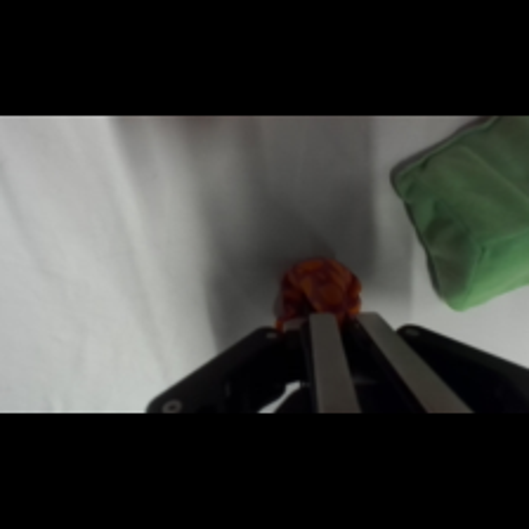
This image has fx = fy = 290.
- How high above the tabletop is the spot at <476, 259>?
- 3.6 centimeters
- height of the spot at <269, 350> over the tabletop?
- 8.3 centimeters
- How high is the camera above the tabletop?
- 17.4 centimeters
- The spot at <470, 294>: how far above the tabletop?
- 2.7 centimeters
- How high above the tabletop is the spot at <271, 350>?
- 8.2 centimeters
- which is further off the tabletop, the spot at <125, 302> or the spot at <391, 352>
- the spot at <391, 352>
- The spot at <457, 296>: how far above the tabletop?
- 2.0 centimeters
